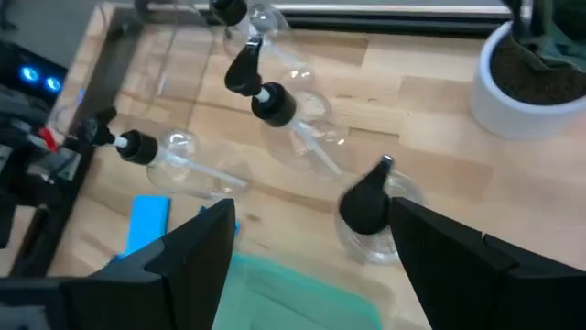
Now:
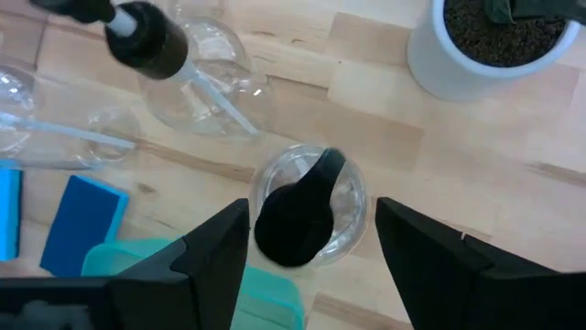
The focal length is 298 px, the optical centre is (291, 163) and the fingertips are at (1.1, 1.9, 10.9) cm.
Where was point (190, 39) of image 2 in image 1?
[297, 102]
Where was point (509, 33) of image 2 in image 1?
[555, 78]
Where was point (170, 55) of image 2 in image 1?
[285, 112]
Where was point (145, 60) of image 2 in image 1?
[270, 116]
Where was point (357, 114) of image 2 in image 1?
[426, 154]
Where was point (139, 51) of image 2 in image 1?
[269, 110]
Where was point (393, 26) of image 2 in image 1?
[452, 81]
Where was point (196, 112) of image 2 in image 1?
[297, 150]
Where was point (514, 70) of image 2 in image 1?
[564, 106]
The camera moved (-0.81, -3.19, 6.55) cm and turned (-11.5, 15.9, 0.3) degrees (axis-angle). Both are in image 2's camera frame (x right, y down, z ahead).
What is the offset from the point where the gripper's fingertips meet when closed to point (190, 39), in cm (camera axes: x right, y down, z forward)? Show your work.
In image 1: (297, 102)
Lens distortion: small
With the camera's turn undone = (297, 102) rotated by (11.5, -15.9, -0.3) degrees = (209, 32)
Disparity in x = 209 - 190 = 19 px
Pixels from centre = 209 - 291 = -82 px
Depth = (focal length * move right - pixels from centre * move ahead) / disparity = (298 * (-0.81) - (-82) * 6.55) / 19 = (-241.38 - (-537.1)) / 19 = 295.72 / 19 = 15.6 cm
Right of the camera = (x - centre x) * depth / focal length = (190 - 291) * 15.6 / 298 = -5.3 cm
Down from the camera = (y - centre y) * depth / focal length = (39 - 163) * 15.6 / 298 = -6.5 cm
Offset = (right, down, depth) - fingertips = (-5.3, -6.5, 15.6) - (1.1, 1.9, 10.9) = (-6.4, -8.4, 4.7) cm
Is that point where the fingertips would close? no
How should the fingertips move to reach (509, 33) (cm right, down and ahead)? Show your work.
In image 1: (555, 78)
Lens distortion: small
With the camera's turn undone = (555, 78) rotated by (11.5, -15.9, -0.3) degrees = (446, 29)
Disparity in x = 446 - 509 = -63 px
Pixels from centre = 446 - 291 = 155 px
Depth = (focal length * move right - pixels from centre * move ahead) / disparity = (298 * (-0.81) - 155 * 6.55) / (-63) = (-241.38 - 1015.25) / (-63) = -1256.63 / (-63) = 19.9 cm
Right of the camera ~ 14.8 cm
Down from the camera ~ -8.8 cm
Offset = (right, down, depth) - fingertips = (14.8, -8.8, 19.9) - (1.1, 1.9, 10.9) = (13.7, -10.7, 9.0) cm
Is that point where the fingertips would close? no
